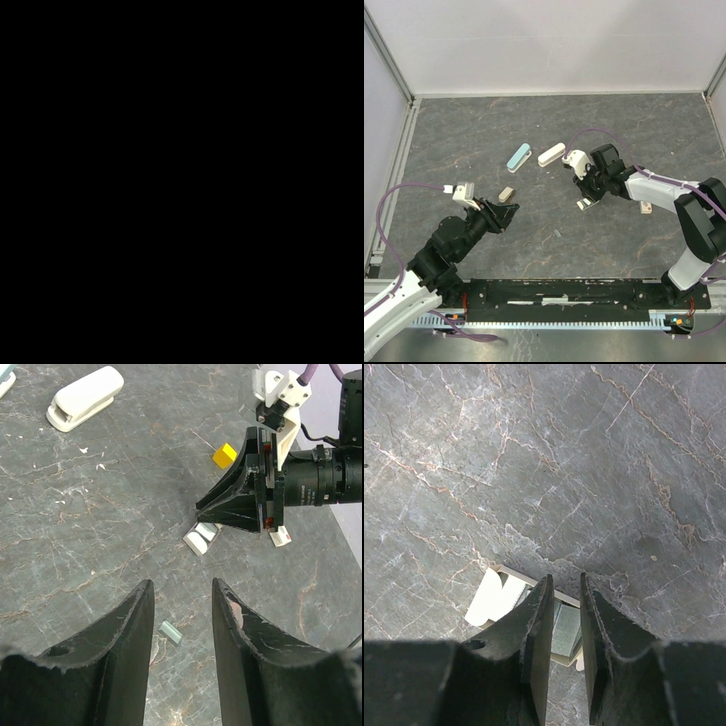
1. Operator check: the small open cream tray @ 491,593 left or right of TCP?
Left.
